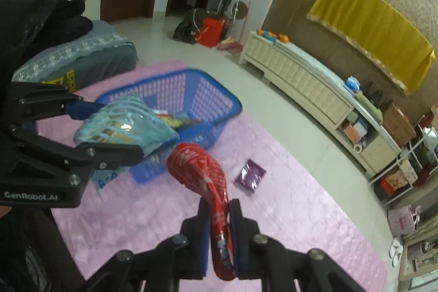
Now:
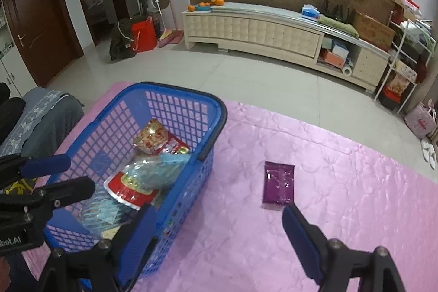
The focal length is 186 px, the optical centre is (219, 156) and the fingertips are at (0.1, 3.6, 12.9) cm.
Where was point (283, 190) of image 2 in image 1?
[252, 180]
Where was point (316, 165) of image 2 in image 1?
[281, 180]
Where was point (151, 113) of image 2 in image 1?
[196, 92]
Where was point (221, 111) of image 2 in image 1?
[238, 110]
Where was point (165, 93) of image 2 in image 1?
[213, 85]
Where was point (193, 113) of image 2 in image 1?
[222, 104]
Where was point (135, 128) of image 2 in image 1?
[182, 95]
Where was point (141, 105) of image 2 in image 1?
[193, 83]
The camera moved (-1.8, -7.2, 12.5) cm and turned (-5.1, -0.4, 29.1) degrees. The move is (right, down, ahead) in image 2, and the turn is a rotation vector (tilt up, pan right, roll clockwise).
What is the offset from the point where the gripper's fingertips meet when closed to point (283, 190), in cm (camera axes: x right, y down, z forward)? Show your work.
In image 1: (252, 180)
Lens distortion: small
With the camera's turn undone = (252, 180) rotated by (5.1, 0.4, -29.1) degrees = (257, 145)
Parallax in y = 145 - 190 = -45 px
Pixels from centre = 145 - 156 = -11 px
Depth = (focal length * move down - pixels from centre * move ahead) / parallax = (186 * (-7.2) - (-11) * 12.5) / (-45) = (-1339.2 - (-137.5)) / (-45) = -1201.7 / (-45) = 26.7 cm
Right of the camera: about 9.8 cm
Down from the camera: about 5.2 cm
From the fingertips = (right, down, depth) - fingertips = (9.8, 5.2, 26.7) - (0.1, 3.6, 12.9) = (9.7, 1.6, 13.8) cm
Is that point where the fingertips would close? no
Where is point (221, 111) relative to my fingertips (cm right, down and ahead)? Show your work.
In image 1: (238, 110)
Lens distortion: too large to triangulate
Depth by eye: about 19.6 cm
Right of the camera: about 0.2 cm
Down from the camera: about -4.9 cm
From the fingertips = (right, down, depth) - fingertips = (0.2, -4.9, 19.6) - (0.1, 3.6, 12.9) = (0.1, -8.5, 6.7) cm
Is that point where the fingertips would close? no
